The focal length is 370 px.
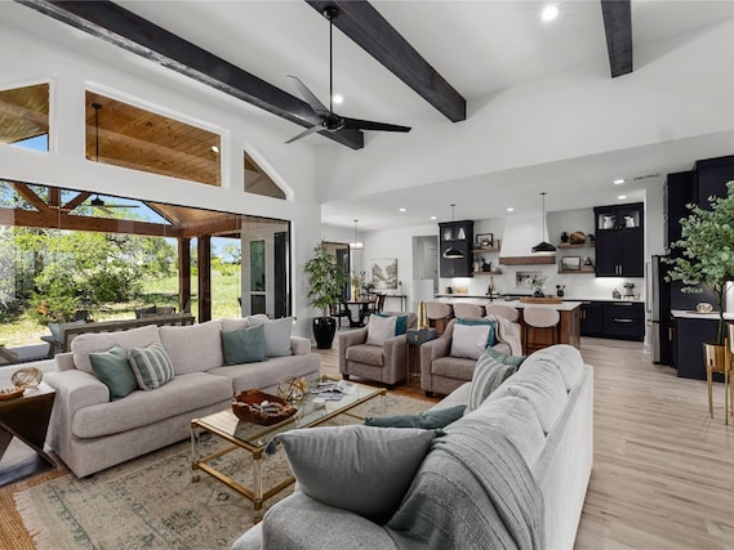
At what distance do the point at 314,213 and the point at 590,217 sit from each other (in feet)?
19.2

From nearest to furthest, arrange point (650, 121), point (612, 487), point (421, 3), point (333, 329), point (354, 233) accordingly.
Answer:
point (612, 487)
point (421, 3)
point (650, 121)
point (333, 329)
point (354, 233)

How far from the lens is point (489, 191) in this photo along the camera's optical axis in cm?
598

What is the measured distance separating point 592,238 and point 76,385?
28.6 feet

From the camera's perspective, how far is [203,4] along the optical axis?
3.11 m

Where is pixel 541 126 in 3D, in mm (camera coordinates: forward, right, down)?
(4386, 2063, -1754)

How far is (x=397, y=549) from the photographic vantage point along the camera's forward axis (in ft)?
3.00

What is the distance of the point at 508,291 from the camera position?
29.1 feet

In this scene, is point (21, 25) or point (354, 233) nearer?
point (21, 25)

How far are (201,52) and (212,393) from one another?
10.9 feet

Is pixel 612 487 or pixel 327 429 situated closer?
pixel 327 429

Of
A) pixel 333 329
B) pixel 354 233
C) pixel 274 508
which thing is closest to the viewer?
pixel 274 508

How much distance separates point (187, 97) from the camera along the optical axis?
4796 mm

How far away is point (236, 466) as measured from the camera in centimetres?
261

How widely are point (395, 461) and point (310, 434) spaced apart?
26cm

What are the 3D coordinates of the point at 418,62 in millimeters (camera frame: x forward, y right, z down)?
(3770, 527, -2156)

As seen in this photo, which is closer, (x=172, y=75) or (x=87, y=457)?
(x=87, y=457)

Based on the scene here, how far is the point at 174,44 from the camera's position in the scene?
3551mm

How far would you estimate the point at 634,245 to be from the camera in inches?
283

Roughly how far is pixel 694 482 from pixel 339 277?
515 centimetres

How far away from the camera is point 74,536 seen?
6.40ft

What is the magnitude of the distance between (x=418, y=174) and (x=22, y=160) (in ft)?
14.6

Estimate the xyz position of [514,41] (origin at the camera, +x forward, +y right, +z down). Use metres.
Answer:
(3.66, 1.45, -2.30)
